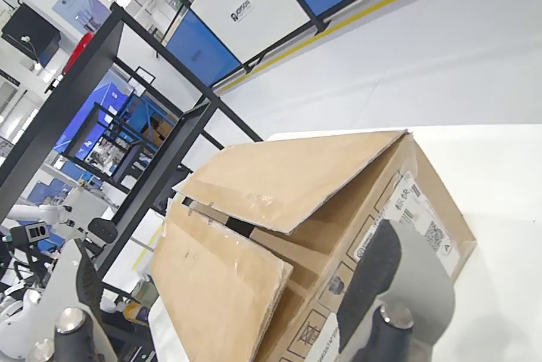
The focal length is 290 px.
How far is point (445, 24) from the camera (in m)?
1.48
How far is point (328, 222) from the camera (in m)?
0.22
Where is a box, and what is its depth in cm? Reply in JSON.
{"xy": [245, 268], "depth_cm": 21.8}
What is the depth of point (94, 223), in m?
0.56
